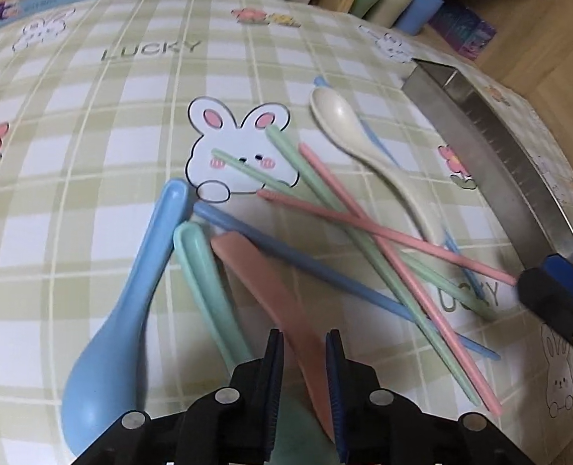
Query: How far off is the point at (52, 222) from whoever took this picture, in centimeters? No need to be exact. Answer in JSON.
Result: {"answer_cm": 14}
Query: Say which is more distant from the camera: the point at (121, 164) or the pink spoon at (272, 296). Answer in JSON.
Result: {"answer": "point at (121, 164)"}
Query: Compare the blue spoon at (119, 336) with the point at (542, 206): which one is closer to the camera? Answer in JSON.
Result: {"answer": "blue spoon at (119, 336)"}
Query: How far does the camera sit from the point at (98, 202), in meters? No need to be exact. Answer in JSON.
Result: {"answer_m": 0.15}
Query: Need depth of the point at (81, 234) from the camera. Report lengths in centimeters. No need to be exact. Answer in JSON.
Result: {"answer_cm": 14}
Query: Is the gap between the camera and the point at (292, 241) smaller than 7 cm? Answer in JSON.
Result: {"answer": false}
